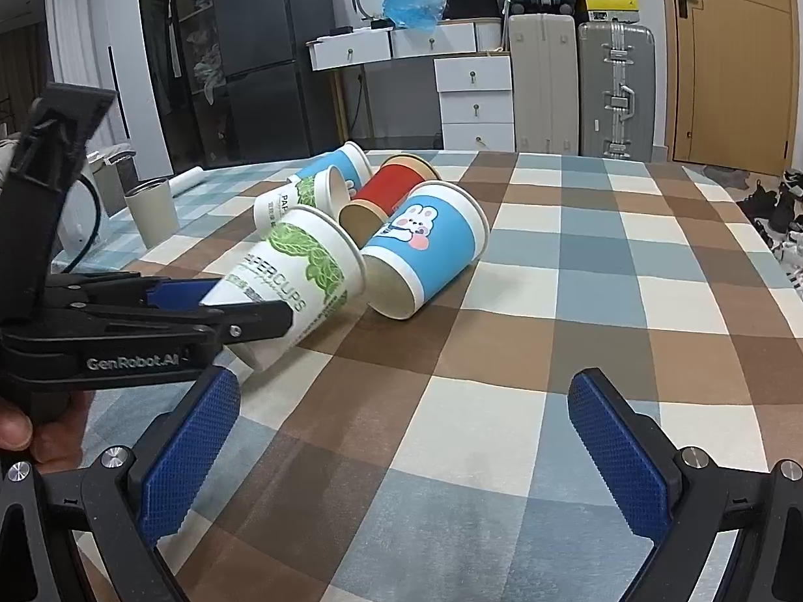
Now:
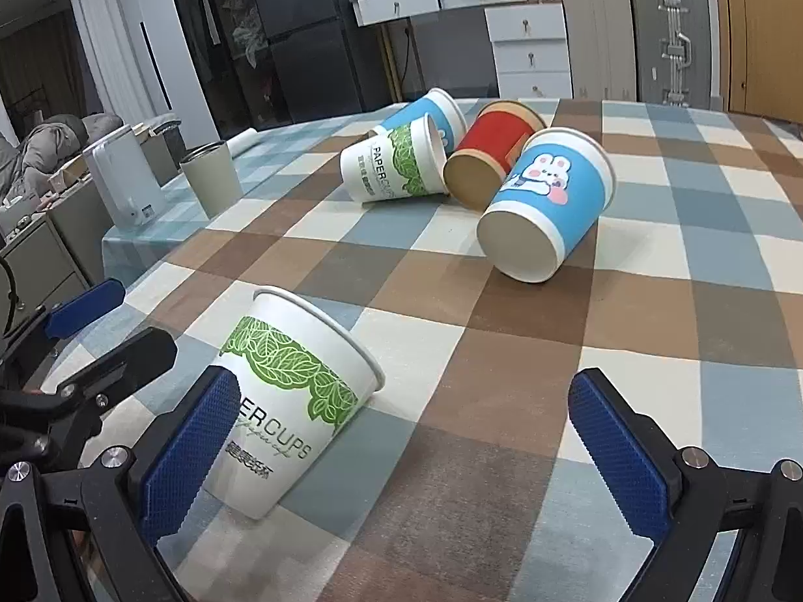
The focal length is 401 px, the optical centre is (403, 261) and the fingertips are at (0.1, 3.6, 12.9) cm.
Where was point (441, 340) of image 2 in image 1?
[310, 365]
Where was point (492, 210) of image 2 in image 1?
[361, 254]
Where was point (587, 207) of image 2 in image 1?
[451, 252]
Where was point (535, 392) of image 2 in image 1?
[379, 412]
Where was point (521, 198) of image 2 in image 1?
[385, 244]
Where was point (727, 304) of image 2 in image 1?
[590, 341]
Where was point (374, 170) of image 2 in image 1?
[280, 216]
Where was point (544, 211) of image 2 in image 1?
[404, 256]
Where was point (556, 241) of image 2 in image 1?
[413, 284]
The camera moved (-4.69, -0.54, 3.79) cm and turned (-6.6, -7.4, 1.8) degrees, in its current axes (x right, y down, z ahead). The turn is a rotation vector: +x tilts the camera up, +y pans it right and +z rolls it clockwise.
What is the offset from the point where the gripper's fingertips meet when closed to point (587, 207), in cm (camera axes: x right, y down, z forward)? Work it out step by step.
Match in image 1: (451, 252)
Lens distortion: too large to triangulate
Depth ≈ 23.1 cm
Right of the camera ≈ 11.6 cm
Down from the camera ≈ -3.4 cm
Offset = (right, down, depth) - fingertips = (11.6, -3.4, 23.1) - (0.1, 3.6, 12.9) = (11.5, -7.0, 10.2) cm
Between the fingers? no
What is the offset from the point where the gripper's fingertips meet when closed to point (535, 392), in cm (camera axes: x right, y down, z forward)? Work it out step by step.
Match in image 1: (379, 412)
Lens distortion: too large to triangulate
Depth ≈ 18.0 cm
Right of the camera ≈ 6.4 cm
Down from the camera ≈ 6.4 cm
Offset = (right, down, depth) - fingertips = (6.4, 6.4, 18.0) - (0.1, 3.6, 12.9) = (6.3, 2.8, 5.1) cm
Between the fingers? no
